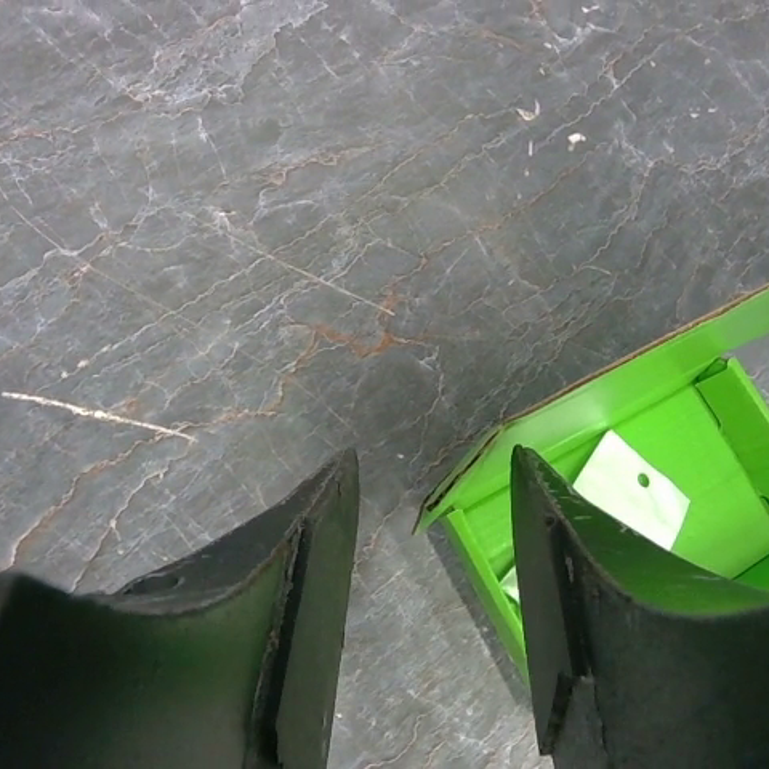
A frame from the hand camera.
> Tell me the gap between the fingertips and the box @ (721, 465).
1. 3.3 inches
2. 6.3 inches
2
